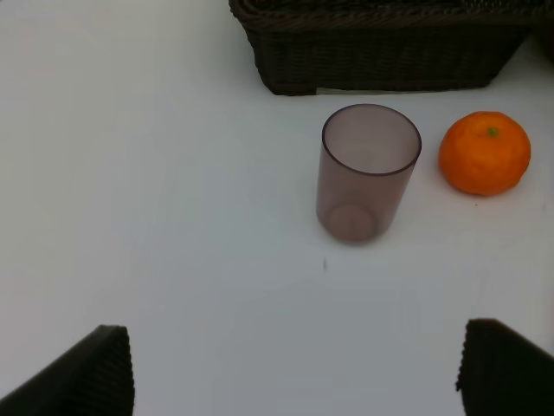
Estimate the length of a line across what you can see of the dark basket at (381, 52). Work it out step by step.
Physical size: about 24.0 cm
Edge pixels: (252, 48), (518, 48)
Apparent size = 518 - 252 = 266 px
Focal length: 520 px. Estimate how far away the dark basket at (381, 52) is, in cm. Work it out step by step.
Distance from the camera = focal length * physical size / apparent size = 520 * 24.0 / 266 = 46.9 cm
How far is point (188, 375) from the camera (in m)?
0.371
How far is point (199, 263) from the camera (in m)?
0.422
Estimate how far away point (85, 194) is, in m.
0.460
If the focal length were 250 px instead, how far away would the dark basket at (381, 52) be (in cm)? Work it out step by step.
Distance from the camera = focal length * physical size / apparent size = 250 * 24.0 / 266 = 22.6 cm
